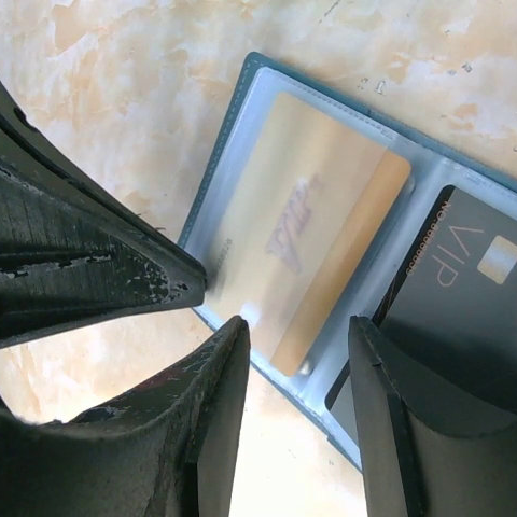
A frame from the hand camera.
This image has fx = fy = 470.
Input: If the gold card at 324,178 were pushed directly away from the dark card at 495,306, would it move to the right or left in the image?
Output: left
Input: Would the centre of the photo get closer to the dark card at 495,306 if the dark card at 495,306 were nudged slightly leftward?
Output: yes
